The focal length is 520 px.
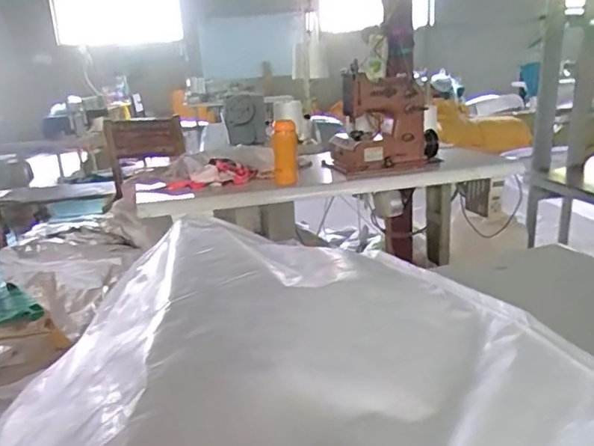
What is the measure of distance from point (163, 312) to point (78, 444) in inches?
5.65

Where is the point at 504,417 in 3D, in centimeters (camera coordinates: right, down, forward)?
(15.2, 14.2, 38.3)

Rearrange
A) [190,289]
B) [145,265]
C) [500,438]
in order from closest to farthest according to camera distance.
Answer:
[500,438]
[190,289]
[145,265]

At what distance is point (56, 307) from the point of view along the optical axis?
1.850m

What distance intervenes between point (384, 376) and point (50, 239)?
1700 millimetres

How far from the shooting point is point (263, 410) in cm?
43.4

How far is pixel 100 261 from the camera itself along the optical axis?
5.881 ft

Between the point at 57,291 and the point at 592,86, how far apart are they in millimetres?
2054

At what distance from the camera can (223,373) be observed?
18.02 inches

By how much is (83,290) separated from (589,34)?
197.9cm

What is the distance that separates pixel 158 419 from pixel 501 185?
1.401 m

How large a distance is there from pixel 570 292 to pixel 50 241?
1.661 m

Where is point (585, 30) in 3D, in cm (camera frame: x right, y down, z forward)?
(101.4, -67.6, 184.4)

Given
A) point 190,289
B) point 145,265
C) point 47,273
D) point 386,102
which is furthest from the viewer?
point 47,273

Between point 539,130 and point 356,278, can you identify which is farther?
point 539,130

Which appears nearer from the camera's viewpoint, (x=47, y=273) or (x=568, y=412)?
(x=568, y=412)

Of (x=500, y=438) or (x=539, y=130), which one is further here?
(x=539, y=130)

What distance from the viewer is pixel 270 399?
44.2 cm

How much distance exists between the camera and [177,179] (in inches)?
59.24

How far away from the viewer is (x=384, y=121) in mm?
1611

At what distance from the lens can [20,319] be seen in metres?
2.146

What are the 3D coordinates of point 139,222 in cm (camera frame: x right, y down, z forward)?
(-59.8, -0.2, 198.7)

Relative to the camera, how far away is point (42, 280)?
1842mm
